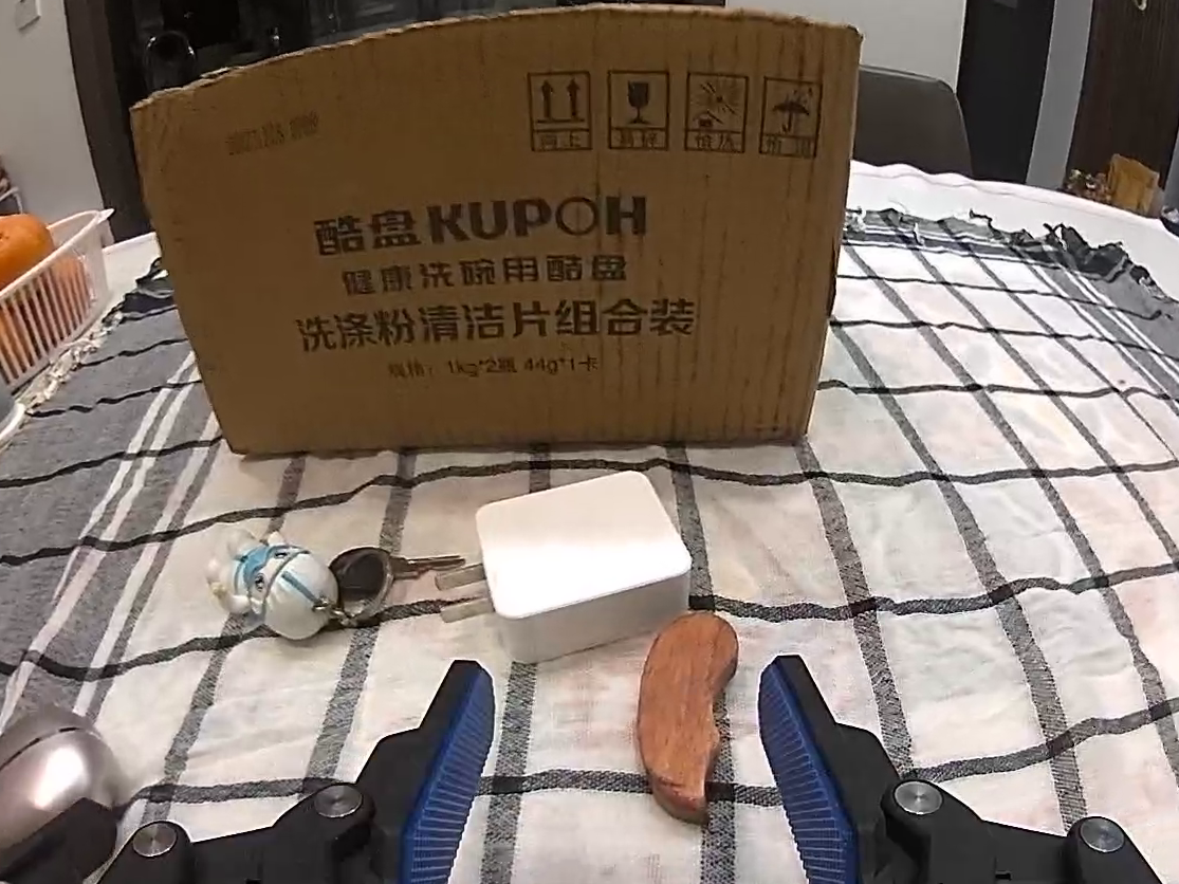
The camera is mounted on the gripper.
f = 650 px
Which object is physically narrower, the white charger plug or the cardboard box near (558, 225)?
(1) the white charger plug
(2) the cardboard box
(1) the white charger plug
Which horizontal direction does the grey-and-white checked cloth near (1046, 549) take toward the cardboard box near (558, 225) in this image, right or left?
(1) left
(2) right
(1) left
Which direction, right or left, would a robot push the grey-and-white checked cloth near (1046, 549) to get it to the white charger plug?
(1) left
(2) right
(1) left
